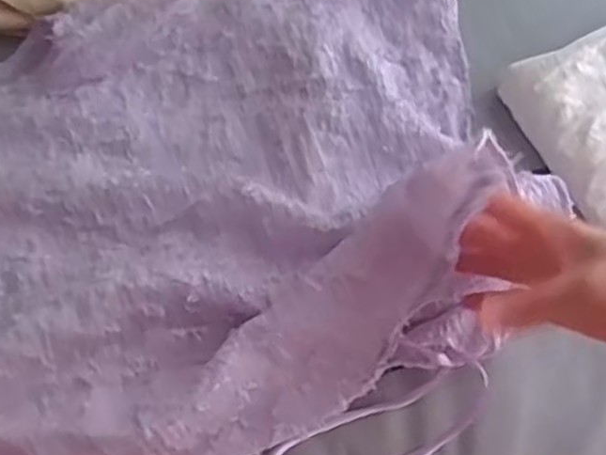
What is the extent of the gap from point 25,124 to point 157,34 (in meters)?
0.123

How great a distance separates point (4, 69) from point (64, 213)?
0.152 m

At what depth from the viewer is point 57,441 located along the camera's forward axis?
446 mm

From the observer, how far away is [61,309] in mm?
482

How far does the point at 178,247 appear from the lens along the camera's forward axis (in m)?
0.521

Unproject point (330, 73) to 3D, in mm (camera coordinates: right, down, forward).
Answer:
(21, -118, 586)

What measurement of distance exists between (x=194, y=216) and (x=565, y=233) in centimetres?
25.1

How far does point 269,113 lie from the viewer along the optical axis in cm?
58.7

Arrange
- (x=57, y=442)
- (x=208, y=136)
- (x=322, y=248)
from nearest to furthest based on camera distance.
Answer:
(x=57, y=442) → (x=322, y=248) → (x=208, y=136)

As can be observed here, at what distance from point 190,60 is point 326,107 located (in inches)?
4.73

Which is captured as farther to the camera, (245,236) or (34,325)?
(245,236)

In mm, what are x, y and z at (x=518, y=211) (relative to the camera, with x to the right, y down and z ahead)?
(123, -8, 427)

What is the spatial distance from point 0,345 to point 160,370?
0.329 feet

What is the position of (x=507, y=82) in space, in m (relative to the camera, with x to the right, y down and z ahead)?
(0.162, -0.114, 0.596)

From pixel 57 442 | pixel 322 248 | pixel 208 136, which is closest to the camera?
pixel 57 442

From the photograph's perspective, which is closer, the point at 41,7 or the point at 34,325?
the point at 34,325

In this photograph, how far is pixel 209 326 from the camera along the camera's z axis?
19.84 inches

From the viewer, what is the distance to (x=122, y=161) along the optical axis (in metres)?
0.574

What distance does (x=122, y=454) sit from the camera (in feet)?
1.481

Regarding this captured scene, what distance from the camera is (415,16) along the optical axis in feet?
2.076

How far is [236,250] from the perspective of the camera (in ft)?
1.695

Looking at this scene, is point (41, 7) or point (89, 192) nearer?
point (89, 192)

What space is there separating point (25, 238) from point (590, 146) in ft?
1.371
